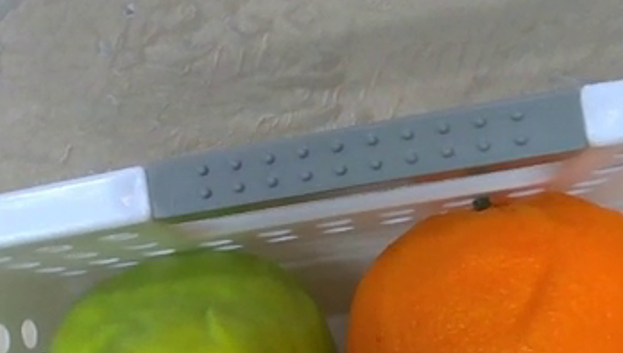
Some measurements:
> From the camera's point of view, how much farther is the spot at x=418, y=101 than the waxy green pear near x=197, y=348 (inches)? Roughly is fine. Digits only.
3
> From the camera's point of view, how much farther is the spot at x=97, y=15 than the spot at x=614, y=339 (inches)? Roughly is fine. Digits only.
4
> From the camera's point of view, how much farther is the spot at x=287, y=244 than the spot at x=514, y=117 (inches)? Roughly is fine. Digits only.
2
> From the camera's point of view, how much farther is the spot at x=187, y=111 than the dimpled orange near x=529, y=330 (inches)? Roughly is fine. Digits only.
3
